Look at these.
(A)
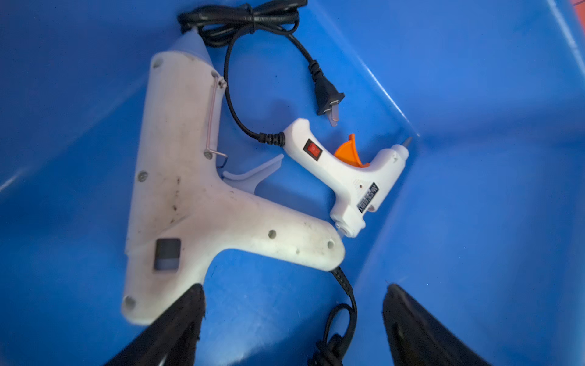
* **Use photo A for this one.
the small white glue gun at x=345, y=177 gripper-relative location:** right: 44 mm; up: 10 mm; forward: 97 mm
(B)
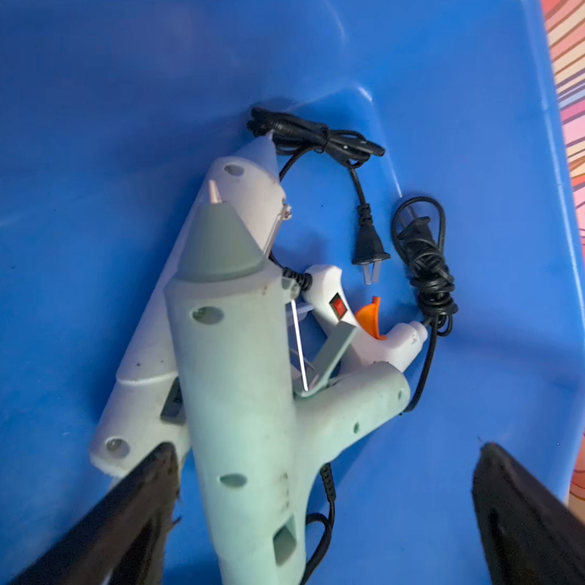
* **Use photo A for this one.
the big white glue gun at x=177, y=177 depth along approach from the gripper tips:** 38 mm
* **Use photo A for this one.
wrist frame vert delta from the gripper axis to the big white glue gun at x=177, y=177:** up: 39 mm
